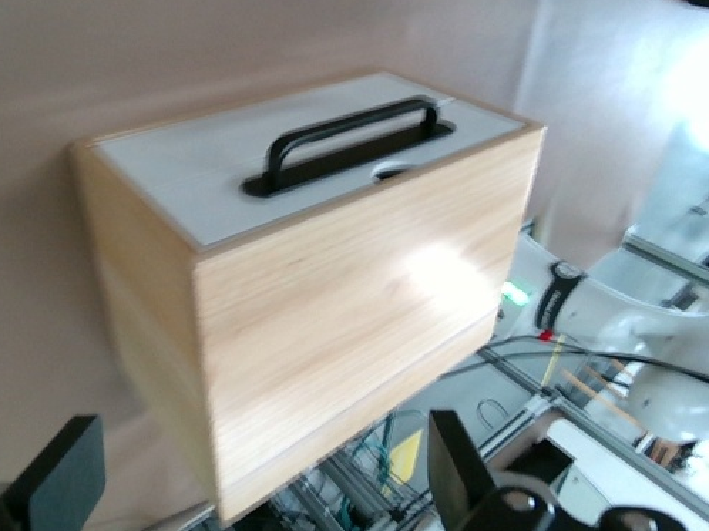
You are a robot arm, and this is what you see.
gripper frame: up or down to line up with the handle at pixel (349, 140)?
Up
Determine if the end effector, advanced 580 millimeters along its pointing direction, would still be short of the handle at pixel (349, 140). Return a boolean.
False
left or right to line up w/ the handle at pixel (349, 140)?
Right
